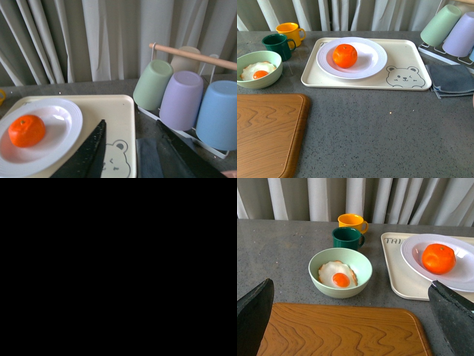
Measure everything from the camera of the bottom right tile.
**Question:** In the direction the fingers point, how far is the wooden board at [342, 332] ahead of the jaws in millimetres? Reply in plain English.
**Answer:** Approximately 124 millimetres.

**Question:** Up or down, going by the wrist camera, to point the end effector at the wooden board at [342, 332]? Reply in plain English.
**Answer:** The answer is down.

